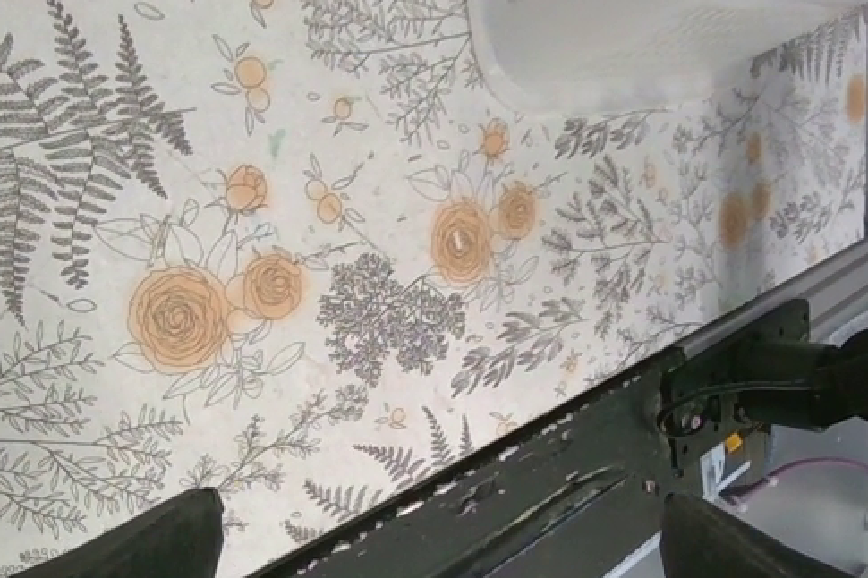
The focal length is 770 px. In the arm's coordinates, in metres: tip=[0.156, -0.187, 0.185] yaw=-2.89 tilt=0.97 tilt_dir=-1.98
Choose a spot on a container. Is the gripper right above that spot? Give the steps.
Container: pixel (598, 36)
Spot straight below the gripper: (119, 391)
Offset right in the picture ≈ 0.213 m
Offset up in the picture ≈ 0.154 m
Picture right, in the arm's axes = (cos(yaw), sin(yaw)) = (cos(-2.89), sin(-2.89)) = (-0.969, -0.249)
Picture up, in the arm's axes = (-sin(yaw), cos(yaw)) = (0.249, -0.969)
Move = offset right × picture right + offset up × picture up = 0.213 × (-0.969, -0.249) + 0.154 × (0.249, -0.969) = (-0.168, -0.202) m
Target = tip + move = (0.156, -0.187) + (-0.168, -0.202) = (-0.012, -0.389) m
Distance to move = √((-0.168)² + (-0.202)²) = 0.263 m
Lined up (within 0.02 m)? 0.263 ≥ 0.02, so no
